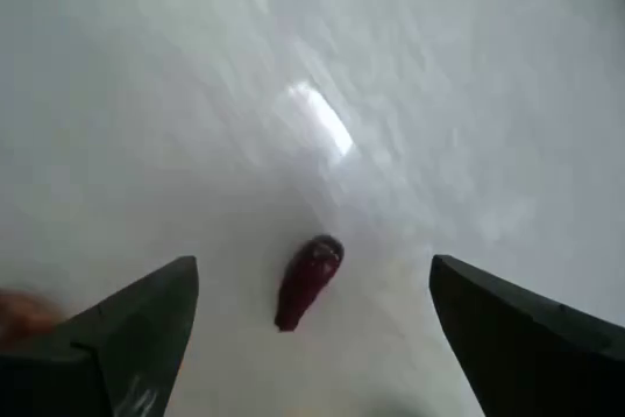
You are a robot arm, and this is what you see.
> For the hand to aim right at the small dark purple vegetable, up or down according to its camera?
Options: down | up
down
> how far do the fingers have to go forward to get to the small dark purple vegetable
Options: 7.4 centimeters | 4.2 centimeters
7.4 centimeters
